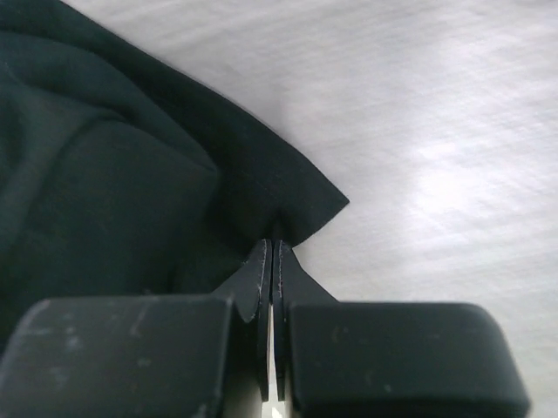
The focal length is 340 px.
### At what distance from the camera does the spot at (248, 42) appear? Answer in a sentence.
The distance from the camera to the spot at (248, 42) is 134 mm.

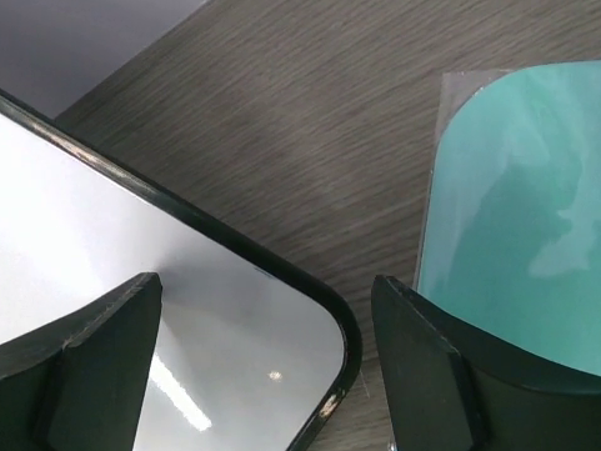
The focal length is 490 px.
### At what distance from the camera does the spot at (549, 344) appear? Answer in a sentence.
The distance from the camera to the spot at (549, 344) is 154 mm.

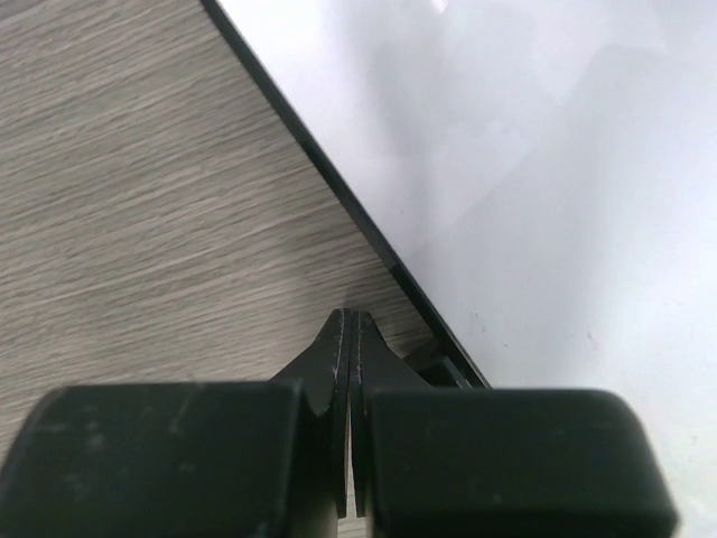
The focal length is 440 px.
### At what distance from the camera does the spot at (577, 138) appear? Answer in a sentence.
The distance from the camera to the spot at (577, 138) is 131 mm.

